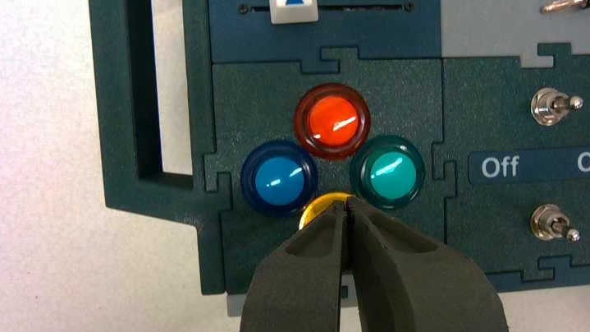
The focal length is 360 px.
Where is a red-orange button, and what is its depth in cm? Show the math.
Location: (332, 121)
Opposite edges: (293, 121), (370, 121)
Apparent span = 370 - 293 = 77 px
Real span ≈ 3.2 cm
Depth = focal length · real span / apparent span = 360 · 3.2 / 77 = 15.0 cm
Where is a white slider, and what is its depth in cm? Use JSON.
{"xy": [294, 2], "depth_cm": 13.5}
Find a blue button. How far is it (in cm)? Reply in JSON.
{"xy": [279, 177], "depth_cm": 14.5}
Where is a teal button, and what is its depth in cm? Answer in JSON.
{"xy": [386, 171], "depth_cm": 14.9}
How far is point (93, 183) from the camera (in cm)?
22.9
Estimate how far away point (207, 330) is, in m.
0.243
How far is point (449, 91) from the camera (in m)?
0.157
